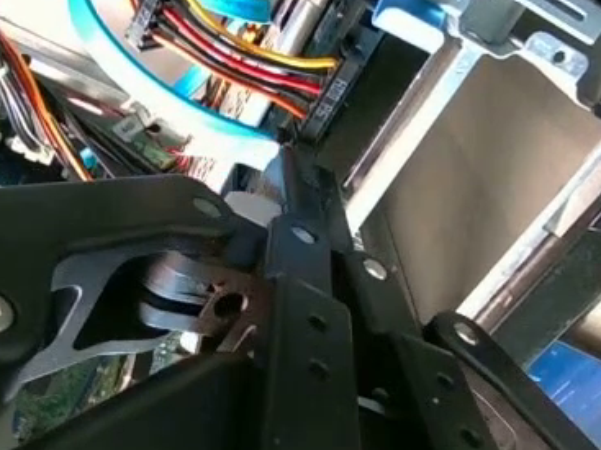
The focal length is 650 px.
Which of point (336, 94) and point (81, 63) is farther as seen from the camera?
point (81, 63)

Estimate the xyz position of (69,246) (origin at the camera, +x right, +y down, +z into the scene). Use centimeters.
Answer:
(-3.2, 0.3, 8.8)

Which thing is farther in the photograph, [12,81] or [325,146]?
[12,81]

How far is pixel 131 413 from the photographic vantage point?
72 millimetres

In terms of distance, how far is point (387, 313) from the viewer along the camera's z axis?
0.370 feet

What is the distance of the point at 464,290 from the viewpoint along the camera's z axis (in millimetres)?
232

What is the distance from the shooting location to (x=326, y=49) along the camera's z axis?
162 millimetres

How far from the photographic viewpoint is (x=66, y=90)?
0.312 meters

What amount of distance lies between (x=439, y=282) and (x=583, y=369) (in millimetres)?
226

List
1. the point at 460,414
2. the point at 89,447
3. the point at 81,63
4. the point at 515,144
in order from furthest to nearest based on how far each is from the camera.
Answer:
the point at 81,63
the point at 515,144
the point at 460,414
the point at 89,447

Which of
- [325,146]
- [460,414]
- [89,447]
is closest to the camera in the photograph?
[89,447]

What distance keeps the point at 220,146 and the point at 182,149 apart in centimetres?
9.8

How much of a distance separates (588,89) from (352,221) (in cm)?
6.7

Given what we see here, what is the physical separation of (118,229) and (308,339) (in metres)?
0.033

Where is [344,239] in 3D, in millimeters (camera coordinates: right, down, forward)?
(9, 3, 131)

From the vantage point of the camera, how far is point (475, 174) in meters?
0.256

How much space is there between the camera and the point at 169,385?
7.9 cm

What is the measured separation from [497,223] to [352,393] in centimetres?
16.1

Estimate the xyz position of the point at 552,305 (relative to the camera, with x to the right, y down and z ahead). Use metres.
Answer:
(0.068, 0.022, 0.180)

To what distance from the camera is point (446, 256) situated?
253 millimetres

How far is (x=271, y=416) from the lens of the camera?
7.2 centimetres

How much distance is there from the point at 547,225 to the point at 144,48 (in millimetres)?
114
